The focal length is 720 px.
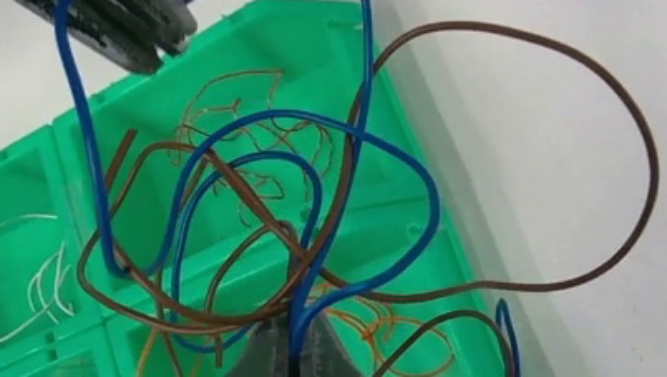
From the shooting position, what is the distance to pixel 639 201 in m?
0.367

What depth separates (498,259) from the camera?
0.383m

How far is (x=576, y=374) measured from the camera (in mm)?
360

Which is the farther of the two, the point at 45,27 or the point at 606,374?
the point at 45,27

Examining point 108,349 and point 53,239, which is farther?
point 53,239

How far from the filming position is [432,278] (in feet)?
1.150

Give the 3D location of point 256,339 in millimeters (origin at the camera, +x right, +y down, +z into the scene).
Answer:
(-14, 26, 123)

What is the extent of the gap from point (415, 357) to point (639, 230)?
0.131m

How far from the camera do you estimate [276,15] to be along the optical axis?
0.376 metres

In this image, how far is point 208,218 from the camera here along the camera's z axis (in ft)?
1.455

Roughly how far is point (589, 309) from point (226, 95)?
0.233m

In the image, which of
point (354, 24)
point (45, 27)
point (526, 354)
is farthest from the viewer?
point (45, 27)

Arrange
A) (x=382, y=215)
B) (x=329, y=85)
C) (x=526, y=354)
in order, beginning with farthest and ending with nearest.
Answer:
(x=329, y=85), (x=526, y=354), (x=382, y=215)

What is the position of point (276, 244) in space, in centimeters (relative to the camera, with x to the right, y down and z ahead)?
(-2.8, 2.7, 34.2)

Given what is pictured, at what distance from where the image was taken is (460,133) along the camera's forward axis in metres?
0.404

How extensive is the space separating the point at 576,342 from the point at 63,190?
282mm

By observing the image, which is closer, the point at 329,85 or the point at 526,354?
the point at 526,354

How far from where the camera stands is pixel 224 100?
428mm

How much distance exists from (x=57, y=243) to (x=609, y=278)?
0.344 m

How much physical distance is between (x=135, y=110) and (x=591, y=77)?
249 millimetres

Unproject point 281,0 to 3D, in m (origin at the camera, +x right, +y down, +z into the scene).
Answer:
(-0.028, -0.096, 0.378)

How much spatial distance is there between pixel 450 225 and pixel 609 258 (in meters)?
0.082

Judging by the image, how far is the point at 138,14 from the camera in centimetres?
14.6
